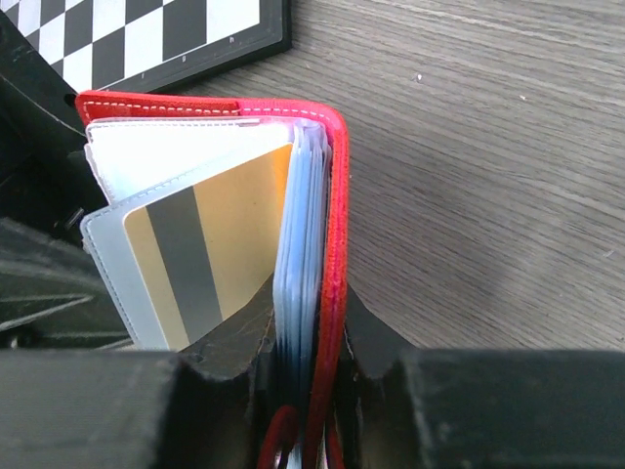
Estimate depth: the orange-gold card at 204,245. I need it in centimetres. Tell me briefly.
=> Roughly 12.1 centimeters.
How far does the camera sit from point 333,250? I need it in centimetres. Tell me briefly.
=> Looks like 9.6 centimeters.
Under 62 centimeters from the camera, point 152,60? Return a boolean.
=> true
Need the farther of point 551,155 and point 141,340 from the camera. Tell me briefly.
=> I'd go with point 551,155.
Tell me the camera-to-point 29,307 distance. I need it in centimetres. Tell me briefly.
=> That's 13.7 centimeters.
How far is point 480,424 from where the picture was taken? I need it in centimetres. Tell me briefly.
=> About 3.0 centimeters.
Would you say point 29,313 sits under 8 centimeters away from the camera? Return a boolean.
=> false
